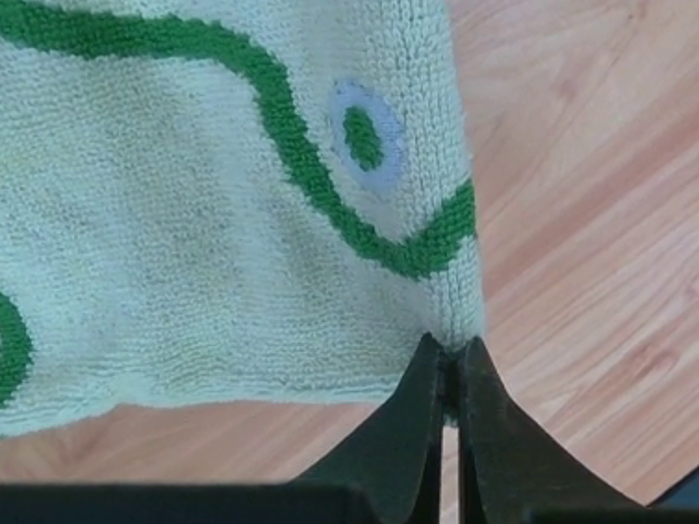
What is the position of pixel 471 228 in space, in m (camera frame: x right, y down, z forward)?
(0.023, -0.006, 0.136)

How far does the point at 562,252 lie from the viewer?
20.7 centimetres

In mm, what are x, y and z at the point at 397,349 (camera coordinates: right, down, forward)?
(11, 20, 165)

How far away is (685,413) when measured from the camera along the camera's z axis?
245mm

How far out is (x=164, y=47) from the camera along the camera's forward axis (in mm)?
153

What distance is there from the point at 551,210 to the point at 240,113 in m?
0.091

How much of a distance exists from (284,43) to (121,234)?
0.187ft

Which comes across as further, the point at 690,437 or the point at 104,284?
the point at 690,437

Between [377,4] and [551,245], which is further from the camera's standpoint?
[551,245]

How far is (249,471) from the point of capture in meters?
0.225

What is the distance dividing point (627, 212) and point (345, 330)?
9.3cm

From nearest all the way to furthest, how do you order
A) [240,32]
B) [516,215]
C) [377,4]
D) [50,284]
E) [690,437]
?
[377,4], [240,32], [50,284], [516,215], [690,437]

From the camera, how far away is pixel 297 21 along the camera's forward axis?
147mm

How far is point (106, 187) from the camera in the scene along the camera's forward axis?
0.541 feet

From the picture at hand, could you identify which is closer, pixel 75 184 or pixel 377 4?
pixel 377 4

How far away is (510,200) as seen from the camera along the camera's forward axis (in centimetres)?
19.7

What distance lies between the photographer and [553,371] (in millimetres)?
226

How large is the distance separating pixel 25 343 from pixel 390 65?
108mm

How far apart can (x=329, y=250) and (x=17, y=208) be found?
2.59 inches

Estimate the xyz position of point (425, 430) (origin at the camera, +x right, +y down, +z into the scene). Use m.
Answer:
(0.010, 0.023, 0.096)

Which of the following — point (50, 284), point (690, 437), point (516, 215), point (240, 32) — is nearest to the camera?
point (240, 32)

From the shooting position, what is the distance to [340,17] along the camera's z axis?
0.138m

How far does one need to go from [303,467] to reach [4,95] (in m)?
0.133
